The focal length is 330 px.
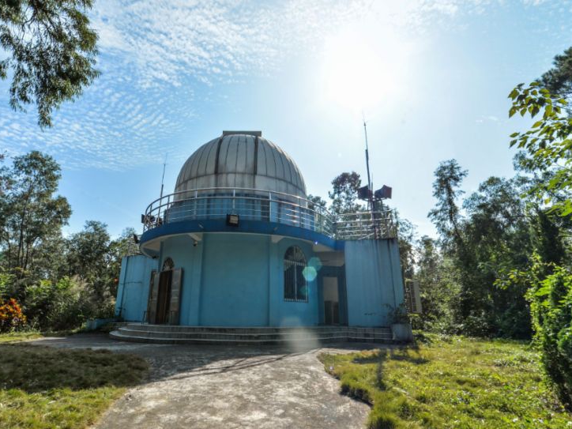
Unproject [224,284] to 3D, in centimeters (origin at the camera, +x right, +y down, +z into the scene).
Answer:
(-219, 249, 1182)

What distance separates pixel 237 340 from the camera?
9954 mm

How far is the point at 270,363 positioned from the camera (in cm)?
694

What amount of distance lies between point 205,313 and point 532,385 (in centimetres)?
929

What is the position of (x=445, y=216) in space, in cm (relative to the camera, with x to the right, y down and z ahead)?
(1279, 12, 2689)

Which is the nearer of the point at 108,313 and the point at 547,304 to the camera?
the point at 547,304

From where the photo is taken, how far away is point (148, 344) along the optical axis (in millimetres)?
9529

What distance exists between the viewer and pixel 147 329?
10991 millimetres

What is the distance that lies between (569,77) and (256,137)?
50.8 ft

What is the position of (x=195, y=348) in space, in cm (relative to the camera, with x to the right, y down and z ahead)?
(-240, 354, 878)

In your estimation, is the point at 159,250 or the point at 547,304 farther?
the point at 159,250

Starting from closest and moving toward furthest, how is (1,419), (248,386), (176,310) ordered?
(1,419) < (248,386) < (176,310)

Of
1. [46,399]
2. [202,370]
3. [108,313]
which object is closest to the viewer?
[46,399]

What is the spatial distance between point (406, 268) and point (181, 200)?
2345cm

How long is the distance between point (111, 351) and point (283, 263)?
6.82 m

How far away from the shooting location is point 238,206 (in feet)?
43.9

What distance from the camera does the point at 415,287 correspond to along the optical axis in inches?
508

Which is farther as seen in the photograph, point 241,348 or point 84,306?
point 84,306

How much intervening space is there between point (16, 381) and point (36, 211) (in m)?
27.8

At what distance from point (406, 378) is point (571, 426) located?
2184mm

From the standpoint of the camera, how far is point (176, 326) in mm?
10861

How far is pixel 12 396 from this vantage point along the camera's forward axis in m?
4.13

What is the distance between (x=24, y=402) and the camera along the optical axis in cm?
393
